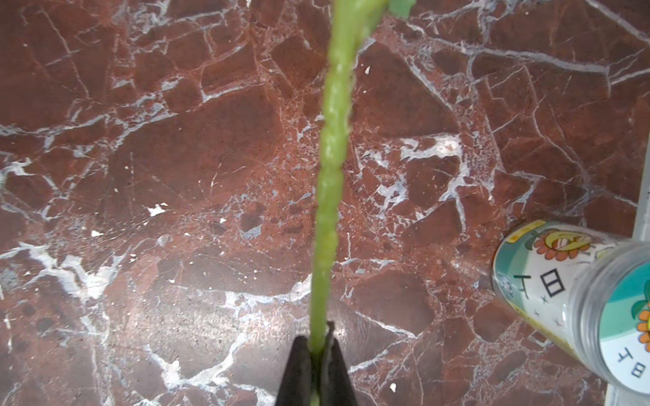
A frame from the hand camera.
[INFO] depth reading for the small jar near (620, 312) (centimeters): 17
[INFO] which farther the surface at (59, 199) or the surface at (608, 349): surface at (59, 199)
[INFO] Euclidean distance the small jar near (620, 312) to the surface at (59, 199) (centimeters): 38
[INFO] the surface at (57, 185) depth from viewpoint (centimeters): 21
[INFO] estimated depth of the surface at (522, 83) (centimeters): 24
